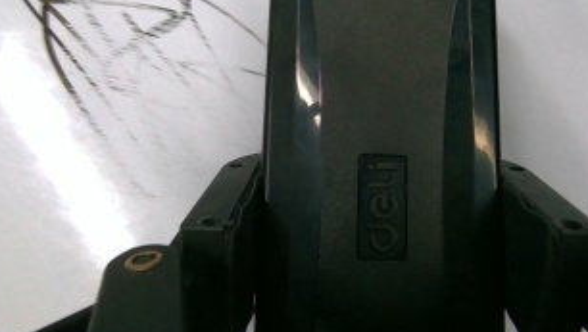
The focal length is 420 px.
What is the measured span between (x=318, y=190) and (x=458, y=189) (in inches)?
1.02

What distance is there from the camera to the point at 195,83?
115 mm

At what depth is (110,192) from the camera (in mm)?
112

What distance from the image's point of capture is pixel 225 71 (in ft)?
0.38

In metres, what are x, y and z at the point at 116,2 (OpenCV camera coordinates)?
(-0.049, -0.045, 0.117)

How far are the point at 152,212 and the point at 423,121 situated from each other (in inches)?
2.88

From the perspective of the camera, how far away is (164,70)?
115 millimetres

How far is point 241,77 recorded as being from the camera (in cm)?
11.4

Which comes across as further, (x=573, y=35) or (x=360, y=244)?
(x=573, y=35)

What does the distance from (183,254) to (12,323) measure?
0.243ft

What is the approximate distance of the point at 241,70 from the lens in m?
0.12

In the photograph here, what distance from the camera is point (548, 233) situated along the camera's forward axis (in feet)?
0.20

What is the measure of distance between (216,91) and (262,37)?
0.02 meters

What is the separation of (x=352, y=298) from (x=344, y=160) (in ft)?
0.08

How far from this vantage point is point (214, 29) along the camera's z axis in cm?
11.6

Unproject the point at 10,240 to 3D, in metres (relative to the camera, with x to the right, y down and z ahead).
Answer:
(-0.071, 0.019, 0.112)

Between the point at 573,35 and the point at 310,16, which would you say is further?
the point at 573,35

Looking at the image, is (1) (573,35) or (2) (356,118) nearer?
(2) (356,118)

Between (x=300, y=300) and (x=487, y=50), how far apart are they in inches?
2.27

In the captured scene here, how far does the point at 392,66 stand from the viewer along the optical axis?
0.248 feet

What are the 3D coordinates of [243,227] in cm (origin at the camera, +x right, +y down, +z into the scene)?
(-0.8, 1.0, 6.9)
